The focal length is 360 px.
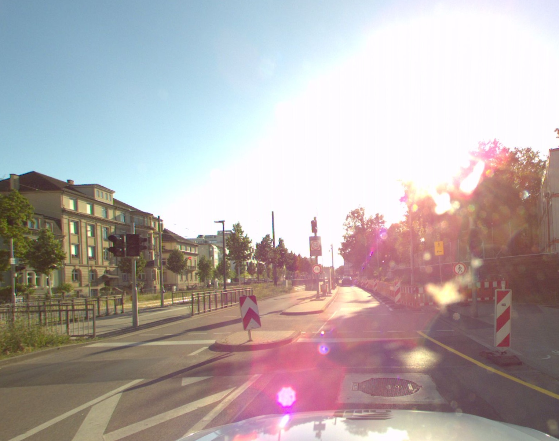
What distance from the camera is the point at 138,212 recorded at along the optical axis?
7916cm

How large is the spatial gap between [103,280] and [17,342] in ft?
212

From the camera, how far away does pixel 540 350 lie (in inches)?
222

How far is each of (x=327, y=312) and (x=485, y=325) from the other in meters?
6.98

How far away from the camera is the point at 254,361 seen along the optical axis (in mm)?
6546

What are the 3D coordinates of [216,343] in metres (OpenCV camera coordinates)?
(-1.48, 2.94, 8.80)

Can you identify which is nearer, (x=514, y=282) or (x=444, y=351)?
(x=444, y=351)

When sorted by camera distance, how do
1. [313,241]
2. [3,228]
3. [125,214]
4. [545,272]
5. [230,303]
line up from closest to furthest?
1. [545,272]
2. [230,303]
3. [313,241]
4. [3,228]
5. [125,214]

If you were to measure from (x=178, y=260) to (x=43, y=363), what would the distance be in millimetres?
43770

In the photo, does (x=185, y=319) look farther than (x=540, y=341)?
Yes

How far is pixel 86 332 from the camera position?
474 inches

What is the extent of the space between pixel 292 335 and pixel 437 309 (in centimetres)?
823

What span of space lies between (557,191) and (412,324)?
16.2 m

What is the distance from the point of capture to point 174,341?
942 cm

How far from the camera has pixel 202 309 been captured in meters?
16.8

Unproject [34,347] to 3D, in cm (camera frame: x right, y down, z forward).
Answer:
(-548, 296, 927)

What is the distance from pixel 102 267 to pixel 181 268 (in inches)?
987

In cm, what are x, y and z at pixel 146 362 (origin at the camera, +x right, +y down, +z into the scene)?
(-243, 266, 707)

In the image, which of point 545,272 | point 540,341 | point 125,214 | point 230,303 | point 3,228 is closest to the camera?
point 540,341

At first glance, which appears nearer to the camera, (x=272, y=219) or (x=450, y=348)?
(x=450, y=348)

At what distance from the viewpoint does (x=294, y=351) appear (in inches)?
282

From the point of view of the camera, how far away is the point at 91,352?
28.6 ft

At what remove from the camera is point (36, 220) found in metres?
55.8
